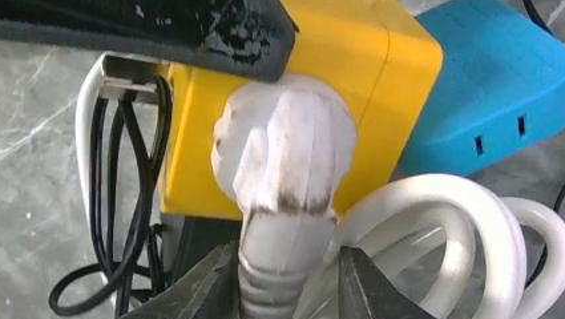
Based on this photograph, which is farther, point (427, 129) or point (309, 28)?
point (427, 129)

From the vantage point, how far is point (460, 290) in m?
0.133

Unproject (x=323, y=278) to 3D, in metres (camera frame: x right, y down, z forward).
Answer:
(0.010, 0.030, 0.143)

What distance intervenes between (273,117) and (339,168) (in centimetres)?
1.9

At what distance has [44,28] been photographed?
0.104 meters

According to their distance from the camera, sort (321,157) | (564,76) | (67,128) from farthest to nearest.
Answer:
1. (67,128)
2. (564,76)
3. (321,157)

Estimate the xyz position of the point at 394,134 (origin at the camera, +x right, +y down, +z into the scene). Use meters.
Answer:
(0.028, -0.006, 0.144)

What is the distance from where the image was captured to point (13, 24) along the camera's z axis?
10.2 cm

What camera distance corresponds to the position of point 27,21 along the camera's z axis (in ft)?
0.338

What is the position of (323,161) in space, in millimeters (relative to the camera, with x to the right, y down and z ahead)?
(9, 1, 126)

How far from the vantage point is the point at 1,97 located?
13.43 inches

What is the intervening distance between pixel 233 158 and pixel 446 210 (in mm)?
52

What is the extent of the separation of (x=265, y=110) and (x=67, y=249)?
0.197 m

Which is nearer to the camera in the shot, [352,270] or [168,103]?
[352,270]

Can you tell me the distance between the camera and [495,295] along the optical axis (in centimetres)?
12.2

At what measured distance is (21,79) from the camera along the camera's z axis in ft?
1.112

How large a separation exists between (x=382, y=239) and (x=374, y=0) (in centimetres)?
6.2

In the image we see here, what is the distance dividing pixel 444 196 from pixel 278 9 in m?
0.057

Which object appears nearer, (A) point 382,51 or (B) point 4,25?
(B) point 4,25

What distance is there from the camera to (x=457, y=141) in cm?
15.0

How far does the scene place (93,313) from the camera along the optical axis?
10.57 inches

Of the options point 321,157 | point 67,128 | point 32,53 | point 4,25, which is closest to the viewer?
point 4,25
